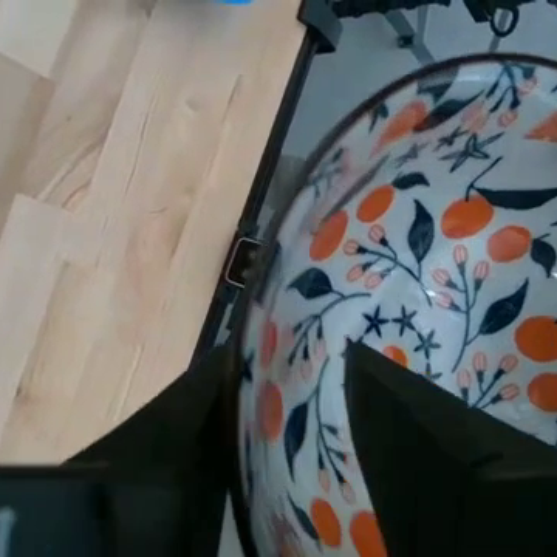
What lateral and vertical jog brings the TCP onto the line toward the white floral-patterned mini bowl seen at (539, 285)? Give it in cm.
Answer:
Right by 6.7 centimeters; up by 1.0 centimeters.
If we only count the gripper's forward direction, how far is the white floral-patterned mini bowl seen at (539, 285) from the fingertips? Give it in cm.
Answer:
Approx. 2.8 centimeters.
